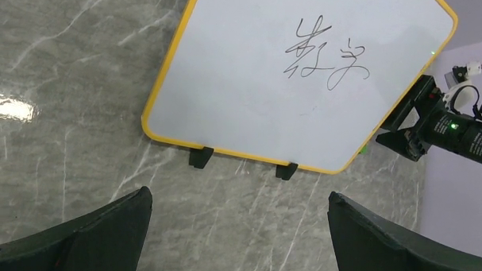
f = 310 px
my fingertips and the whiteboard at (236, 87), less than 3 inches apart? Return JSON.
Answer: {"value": false}
